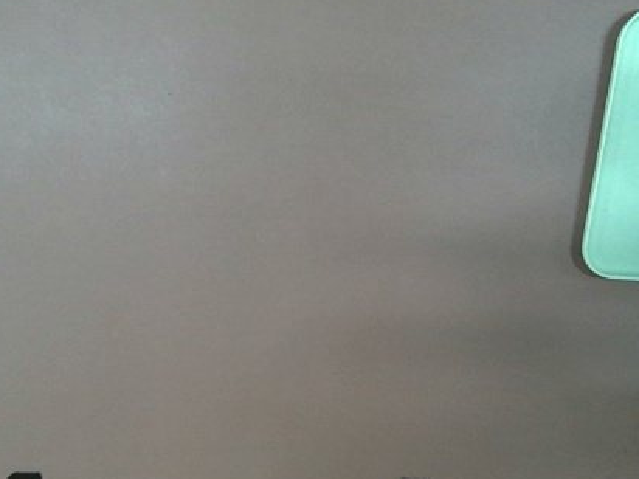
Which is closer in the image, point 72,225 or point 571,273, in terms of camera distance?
point 72,225

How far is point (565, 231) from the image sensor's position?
64.9 centimetres

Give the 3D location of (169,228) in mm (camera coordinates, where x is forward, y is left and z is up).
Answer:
(620, 157, 11)

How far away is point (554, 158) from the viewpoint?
63.8 cm

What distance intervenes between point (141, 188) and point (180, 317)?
142mm

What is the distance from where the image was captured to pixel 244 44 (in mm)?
601

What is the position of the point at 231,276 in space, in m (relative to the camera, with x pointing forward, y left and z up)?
(0.632, 0.094, -0.040)

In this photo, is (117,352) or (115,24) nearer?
(115,24)

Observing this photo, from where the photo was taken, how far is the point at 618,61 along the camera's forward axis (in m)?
0.622

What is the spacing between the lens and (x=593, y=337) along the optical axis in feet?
2.184

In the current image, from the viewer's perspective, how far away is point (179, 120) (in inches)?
23.86

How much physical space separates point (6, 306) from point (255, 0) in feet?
1.345

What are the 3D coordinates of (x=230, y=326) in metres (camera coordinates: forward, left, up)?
(0.638, 0.097, -0.094)

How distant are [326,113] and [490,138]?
167mm

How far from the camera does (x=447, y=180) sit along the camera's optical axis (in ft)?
2.079

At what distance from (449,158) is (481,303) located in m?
0.156

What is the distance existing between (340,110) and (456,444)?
1.263 feet

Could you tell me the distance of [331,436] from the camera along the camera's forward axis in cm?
66.3

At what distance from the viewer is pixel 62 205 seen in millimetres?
609

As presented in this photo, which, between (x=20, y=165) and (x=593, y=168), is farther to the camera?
(x=593, y=168)

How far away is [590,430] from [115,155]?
593mm
